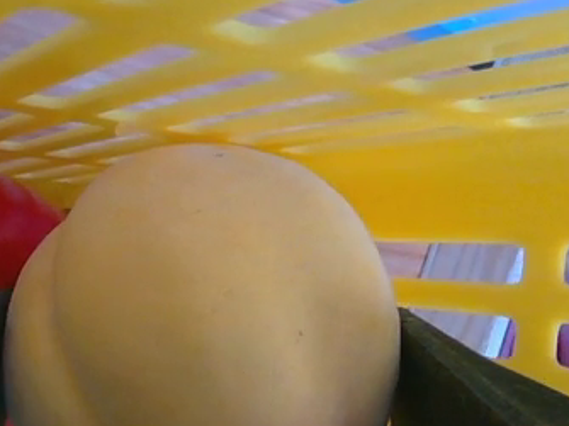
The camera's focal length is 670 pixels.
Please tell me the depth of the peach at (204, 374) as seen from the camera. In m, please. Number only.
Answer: 0.098
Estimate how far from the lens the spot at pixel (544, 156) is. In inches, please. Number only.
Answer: 5.1
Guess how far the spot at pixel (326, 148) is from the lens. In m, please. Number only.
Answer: 0.152
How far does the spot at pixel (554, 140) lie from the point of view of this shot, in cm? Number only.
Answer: 12.7
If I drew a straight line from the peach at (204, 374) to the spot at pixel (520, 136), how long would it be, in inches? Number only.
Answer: 3.0
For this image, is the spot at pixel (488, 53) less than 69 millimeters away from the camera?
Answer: no
